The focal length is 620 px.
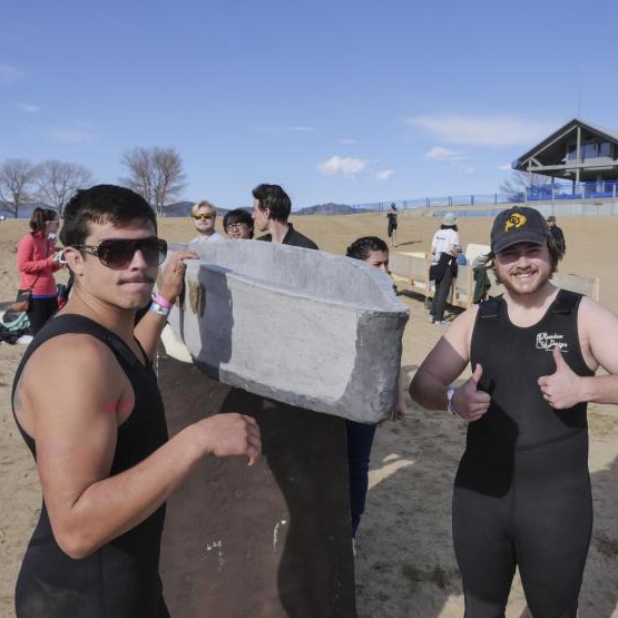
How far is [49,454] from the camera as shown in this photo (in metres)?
1.22

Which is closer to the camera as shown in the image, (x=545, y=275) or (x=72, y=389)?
(x=72, y=389)

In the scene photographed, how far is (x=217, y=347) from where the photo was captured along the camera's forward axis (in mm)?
2117

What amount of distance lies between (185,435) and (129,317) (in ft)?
1.51

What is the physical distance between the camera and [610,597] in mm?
3339

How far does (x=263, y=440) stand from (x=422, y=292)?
10.5 metres

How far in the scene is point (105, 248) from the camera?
4.96 ft

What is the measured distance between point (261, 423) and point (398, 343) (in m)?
0.96

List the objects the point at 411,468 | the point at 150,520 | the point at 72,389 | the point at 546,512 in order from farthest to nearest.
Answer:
the point at 411,468 > the point at 546,512 > the point at 150,520 > the point at 72,389

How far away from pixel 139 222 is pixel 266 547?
60.1 inches

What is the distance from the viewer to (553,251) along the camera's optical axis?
220 cm

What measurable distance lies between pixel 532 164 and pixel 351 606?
44.8m

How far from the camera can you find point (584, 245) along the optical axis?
25034 millimetres

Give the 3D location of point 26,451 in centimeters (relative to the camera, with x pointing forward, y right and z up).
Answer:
(524, -238, -120)

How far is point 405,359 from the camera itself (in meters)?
8.31

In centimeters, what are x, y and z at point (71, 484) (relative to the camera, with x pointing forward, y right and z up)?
(121, -46, -34)

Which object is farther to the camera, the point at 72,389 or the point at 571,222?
the point at 571,222

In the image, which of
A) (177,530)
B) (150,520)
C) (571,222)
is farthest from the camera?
(571,222)

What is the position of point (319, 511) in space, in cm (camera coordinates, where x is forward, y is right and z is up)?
(256, 4, -84)

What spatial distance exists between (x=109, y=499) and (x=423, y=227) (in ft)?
108

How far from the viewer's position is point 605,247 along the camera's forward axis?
24280mm

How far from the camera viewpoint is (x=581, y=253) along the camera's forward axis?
23125mm
